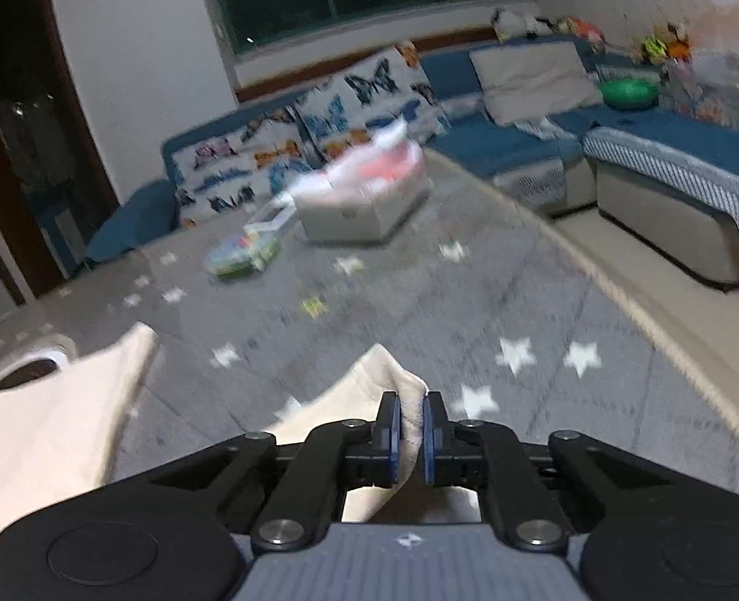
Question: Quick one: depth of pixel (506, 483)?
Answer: 6.8 centimeters

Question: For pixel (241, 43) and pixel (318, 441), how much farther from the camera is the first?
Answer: 222.2 centimeters

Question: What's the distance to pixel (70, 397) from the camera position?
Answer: 30.8 centimeters

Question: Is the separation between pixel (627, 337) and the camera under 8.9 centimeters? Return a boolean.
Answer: false

